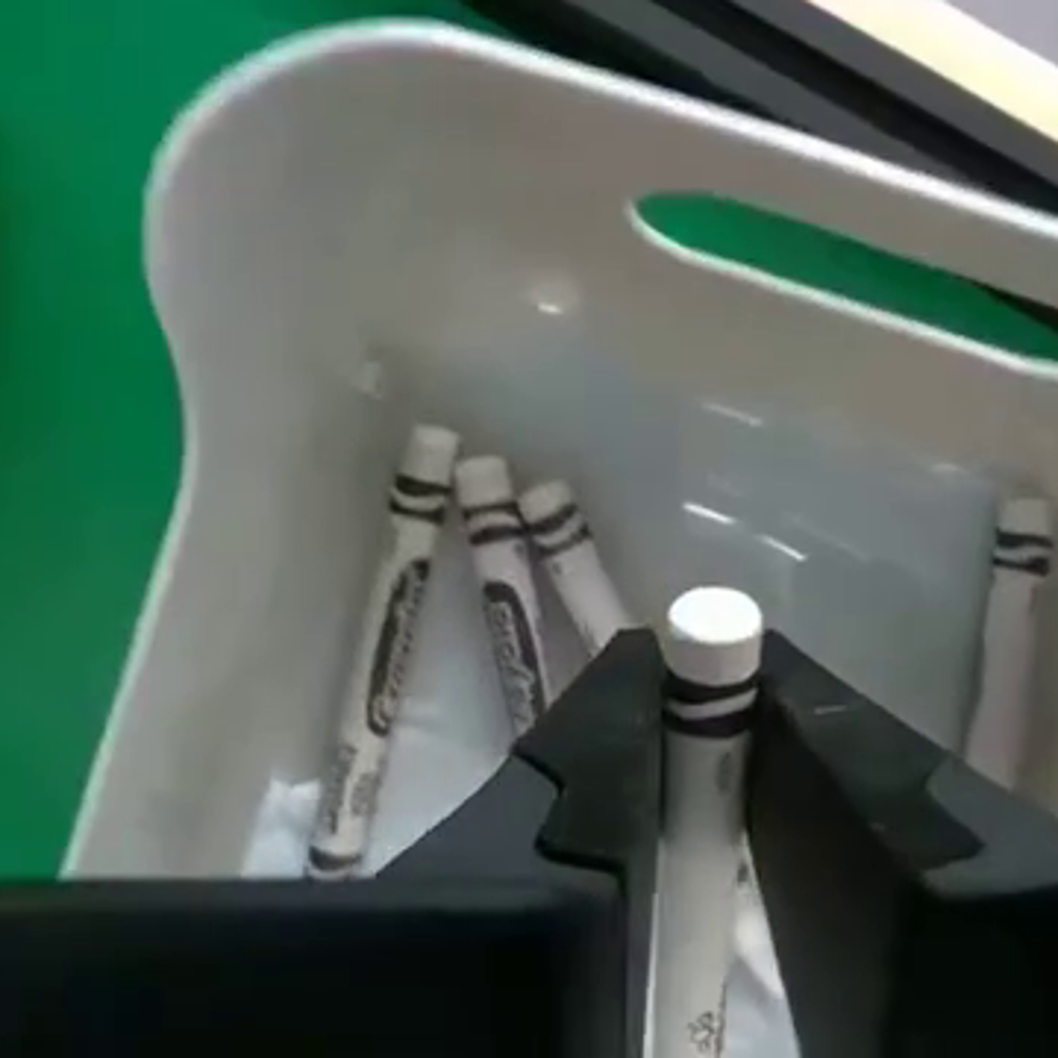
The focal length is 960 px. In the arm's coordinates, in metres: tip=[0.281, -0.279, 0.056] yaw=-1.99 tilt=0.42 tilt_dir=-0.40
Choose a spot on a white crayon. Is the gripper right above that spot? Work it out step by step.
White crayon: at (700, 733)
Where the gripper would land: (692, 649)
Error right in the image ≈ -0.003 m
Error up in the image ≈ -0.003 m
Image right, in the arm's axes = (cos(yaw), sin(yaw)) = (cos(-1.99), sin(-1.99)) = (-0.407, -0.913)
Image up, in the arm's axes = (-sin(yaw), cos(yaw)) = (0.913, -0.407)
Move = error right × image right + error up × image up = -0.003 × (-0.407, -0.913) + (-0.003) × (0.913, -0.407) = (-0.002, 0.004) m
Goal = tip + move = (0.281, -0.279) + (-0.002, 0.004) = (0.279, -0.275) m
Distance to move = √((-0.002)² + 0.004²) = 0.004 m
Lined up (within 0.02 m)? 0.004 < 0.02, so yes
